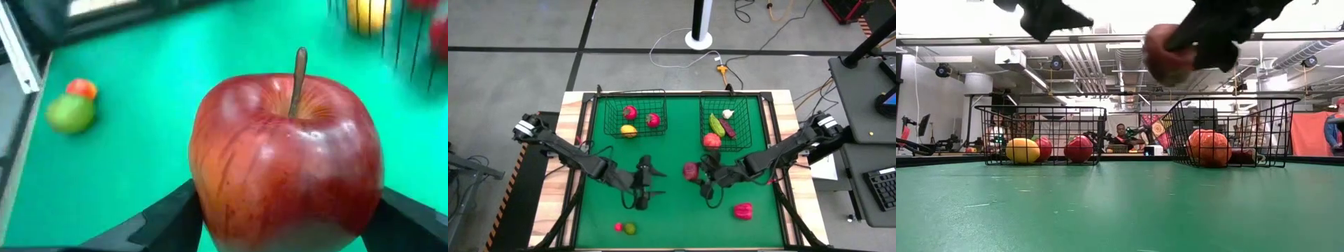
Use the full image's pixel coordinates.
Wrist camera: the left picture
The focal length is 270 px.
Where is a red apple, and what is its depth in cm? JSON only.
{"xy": [285, 165], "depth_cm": 7.0}
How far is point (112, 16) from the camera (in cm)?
49.0
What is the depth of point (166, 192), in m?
0.29
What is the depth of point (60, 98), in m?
0.32
